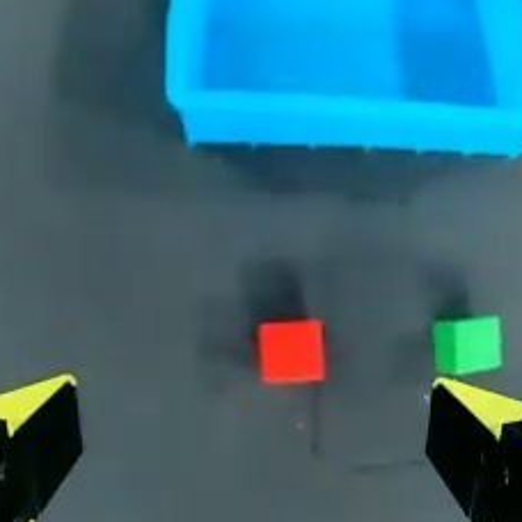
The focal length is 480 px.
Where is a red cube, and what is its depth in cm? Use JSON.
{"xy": [291, 351], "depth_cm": 23.4}
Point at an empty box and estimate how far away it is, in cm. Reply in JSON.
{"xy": [365, 44], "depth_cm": 30.6}
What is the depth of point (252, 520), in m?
0.24
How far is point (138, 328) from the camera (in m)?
0.26
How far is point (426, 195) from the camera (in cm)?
28.8
